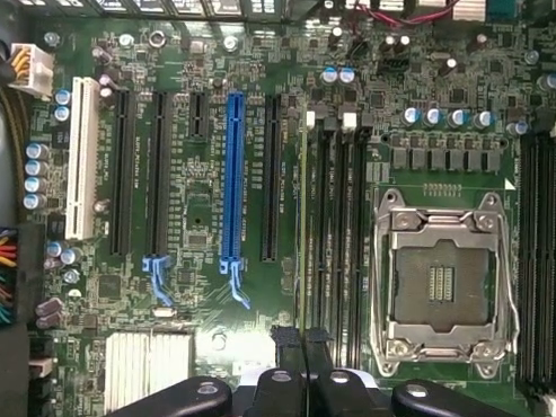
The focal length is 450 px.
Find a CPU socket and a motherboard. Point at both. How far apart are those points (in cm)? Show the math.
CPU socket: at (441, 286), depth: about 24.3 cm
Motherboard: at (355, 179), depth: about 24.6 cm
Gap across the image: about 7.5 cm
Depth gap = 24.6 - 24.3 = 0.3 cm
Total distance = sqrt(gap across the image^2 + depth gap^2) = sqrt(7.5^2 + 0.3^2) = 7.5 cm
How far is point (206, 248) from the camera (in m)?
0.245
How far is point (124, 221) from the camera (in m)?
0.242
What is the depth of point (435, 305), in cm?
24.3
